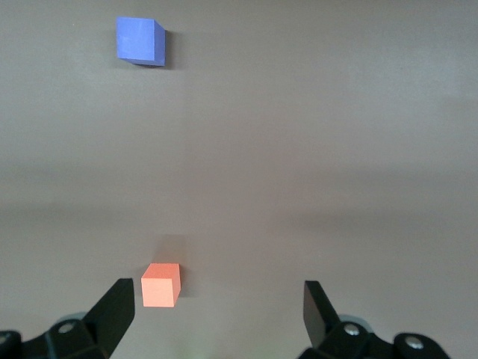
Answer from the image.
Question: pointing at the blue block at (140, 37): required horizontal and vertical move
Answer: Just 0.144 m left and 0.249 m up.

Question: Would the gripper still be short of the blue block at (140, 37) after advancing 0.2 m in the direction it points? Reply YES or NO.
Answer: YES

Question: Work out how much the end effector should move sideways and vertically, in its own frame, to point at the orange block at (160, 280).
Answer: It's 0.141 m left and 0.175 m down in the gripper's frame.

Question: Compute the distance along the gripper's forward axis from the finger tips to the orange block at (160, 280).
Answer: Still 0.372 m.

